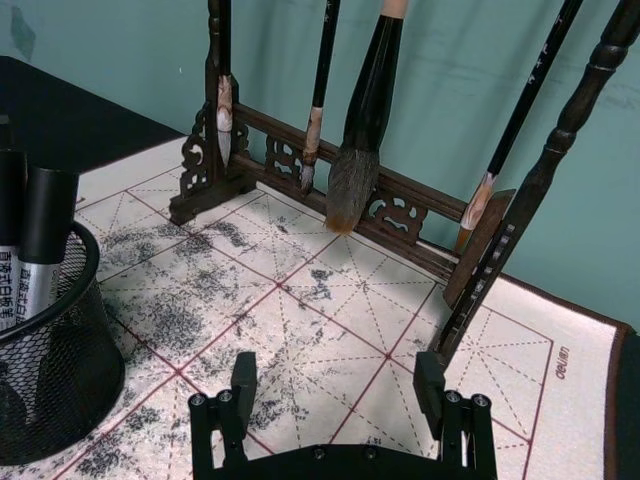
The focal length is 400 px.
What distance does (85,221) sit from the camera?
0.340 m

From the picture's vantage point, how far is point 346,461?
0.107 m

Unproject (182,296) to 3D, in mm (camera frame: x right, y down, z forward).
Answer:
(-100, 42, 290)

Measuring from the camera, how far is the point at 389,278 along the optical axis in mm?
336

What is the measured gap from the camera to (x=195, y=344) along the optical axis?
26.0cm

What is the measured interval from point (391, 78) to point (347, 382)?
187 millimetres

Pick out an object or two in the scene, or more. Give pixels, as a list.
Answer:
- black wire-mesh pen holder [46,376]

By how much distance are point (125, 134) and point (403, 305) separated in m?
0.376

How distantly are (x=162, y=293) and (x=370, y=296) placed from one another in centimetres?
15.9

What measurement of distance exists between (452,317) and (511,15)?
22.1cm

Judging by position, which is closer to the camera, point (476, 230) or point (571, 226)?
point (476, 230)

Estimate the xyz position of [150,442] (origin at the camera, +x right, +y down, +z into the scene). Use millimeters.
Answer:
(-90, 109, 210)

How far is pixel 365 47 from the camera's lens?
0.343 m

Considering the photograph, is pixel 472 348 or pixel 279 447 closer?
pixel 279 447

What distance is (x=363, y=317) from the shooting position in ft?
0.981

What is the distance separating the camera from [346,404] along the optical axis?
243 millimetres

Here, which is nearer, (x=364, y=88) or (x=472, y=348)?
(x=364, y=88)

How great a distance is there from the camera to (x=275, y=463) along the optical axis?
0.107m
